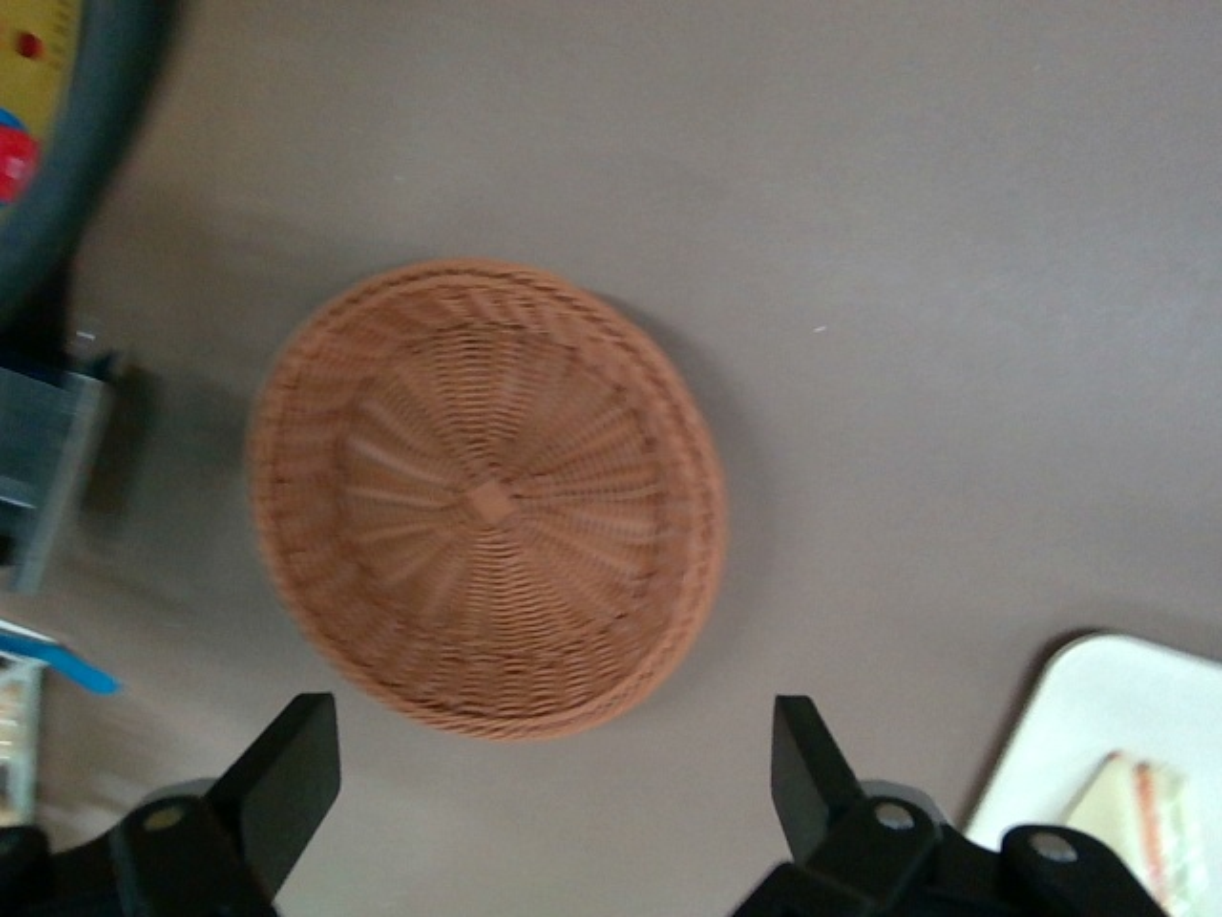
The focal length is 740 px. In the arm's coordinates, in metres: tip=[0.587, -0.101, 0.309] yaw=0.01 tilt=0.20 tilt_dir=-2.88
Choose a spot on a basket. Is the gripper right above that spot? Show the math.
Basket: at (485, 499)
Spot straight below the gripper: (679, 469)
Offset right in the image ≈ -0.127 m
Offset up in the image ≈ -0.034 m
Image right, in the arm's axes = (cos(yaw), sin(yaw)) = (cos(0.01), sin(0.01)) = (1.000, 0.010)
Image up, in the arm's axes = (-sin(yaw), cos(yaw)) = (-0.010, 1.000)
Move = offset right × image right + offset up × image up = -0.127 × (1.000, 0.010) + (-0.034) × (-0.010, 1.000) = (-0.127, -0.035) m
New position = tip + move = (0.587, -0.101) + (-0.127, -0.035) = (0.460, -0.136) m
Length of the move = √((-0.127)² + (-0.035)²) = 0.132 m
Lined up (within 0.02 m)? 0.132 ≥ 0.02, so no
